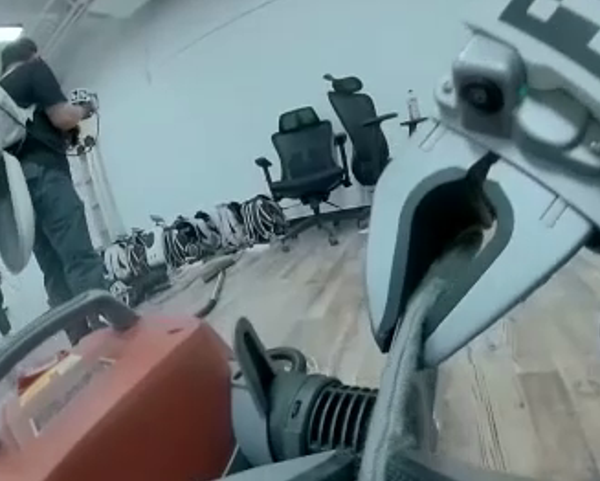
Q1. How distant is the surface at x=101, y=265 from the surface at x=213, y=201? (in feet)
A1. 5.6

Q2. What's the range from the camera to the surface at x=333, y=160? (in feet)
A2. 7.8

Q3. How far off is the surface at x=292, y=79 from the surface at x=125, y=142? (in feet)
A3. 7.7

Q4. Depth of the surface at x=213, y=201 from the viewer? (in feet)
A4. 10.4

